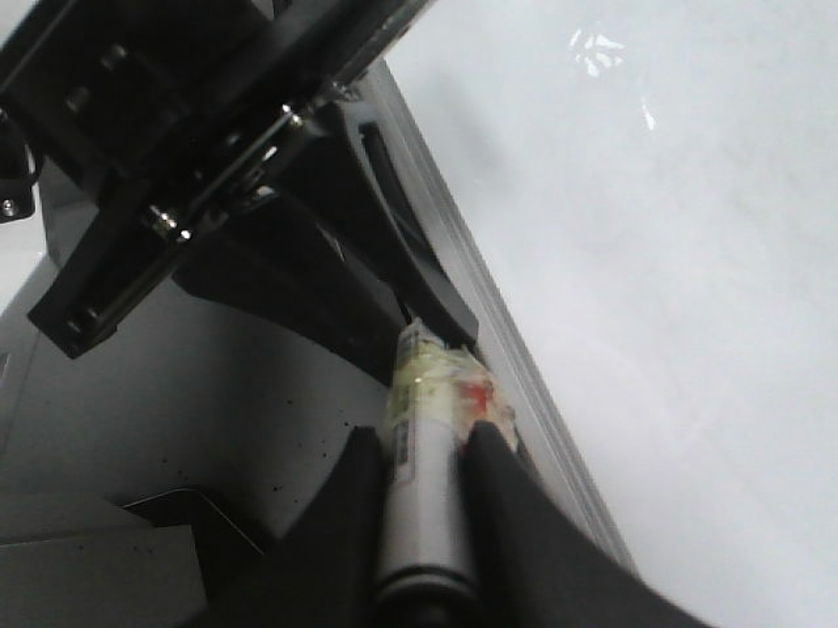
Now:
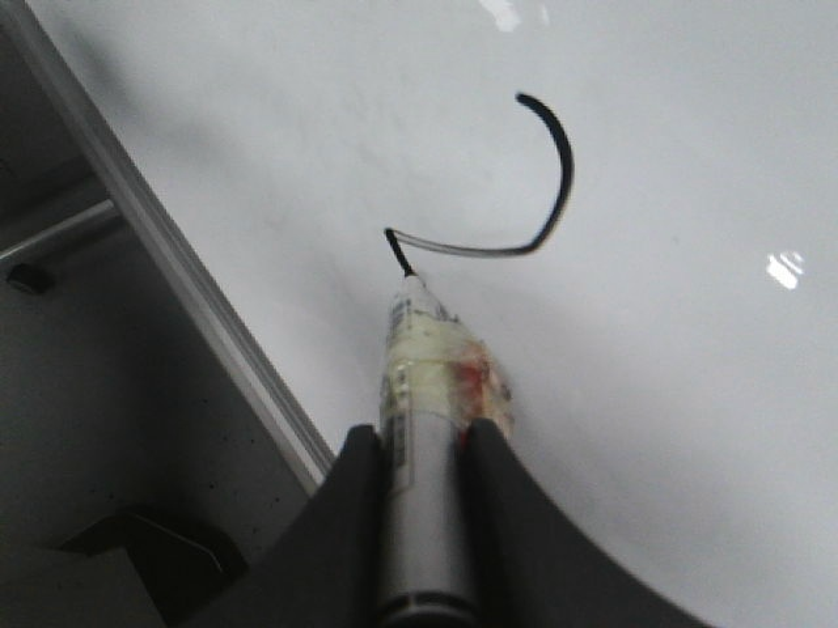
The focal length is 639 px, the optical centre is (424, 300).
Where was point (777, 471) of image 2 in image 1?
out of view
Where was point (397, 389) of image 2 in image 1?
moved
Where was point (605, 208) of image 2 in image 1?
out of view
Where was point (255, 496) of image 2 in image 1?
hidden
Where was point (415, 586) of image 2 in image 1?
moved
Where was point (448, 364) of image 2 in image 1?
moved
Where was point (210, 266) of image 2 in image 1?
[500, 276]
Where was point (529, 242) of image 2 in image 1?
out of view
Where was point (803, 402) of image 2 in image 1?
out of view
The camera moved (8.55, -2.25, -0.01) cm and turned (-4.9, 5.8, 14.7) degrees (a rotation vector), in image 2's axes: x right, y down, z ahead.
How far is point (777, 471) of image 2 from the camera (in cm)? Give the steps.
Same point in image 1: out of view, so can't triangulate
Estimated depth: about 15.9 cm
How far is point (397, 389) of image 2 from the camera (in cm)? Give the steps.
Same point in image 1: it moved, so can't triangulate
Estimated depth: about 11.4 cm
